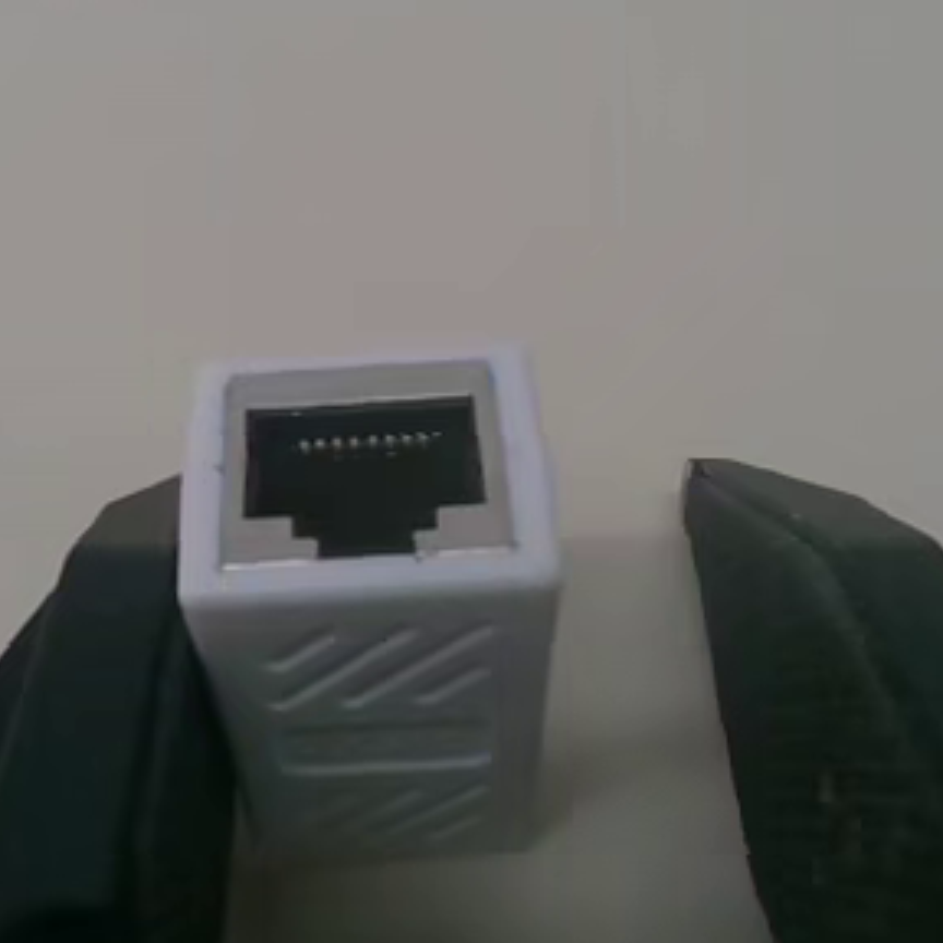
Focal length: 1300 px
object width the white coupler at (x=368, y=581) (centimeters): 2.1
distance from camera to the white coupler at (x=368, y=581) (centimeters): 7.2
